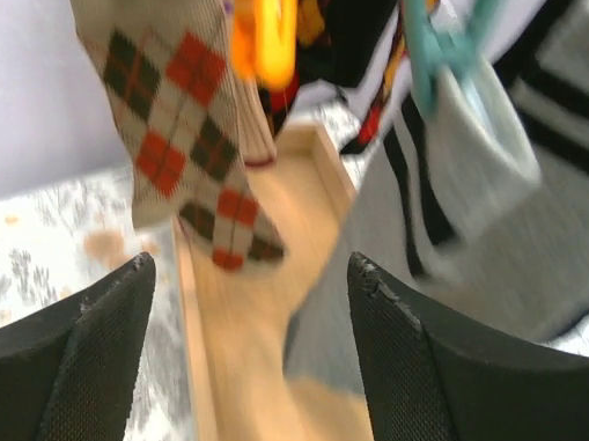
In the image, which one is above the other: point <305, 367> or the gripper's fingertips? The gripper's fingertips
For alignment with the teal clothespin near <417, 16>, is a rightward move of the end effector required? Yes
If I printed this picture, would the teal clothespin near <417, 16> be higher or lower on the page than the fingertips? Higher
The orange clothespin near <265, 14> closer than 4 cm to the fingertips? No
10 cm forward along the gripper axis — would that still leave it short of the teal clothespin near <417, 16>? No
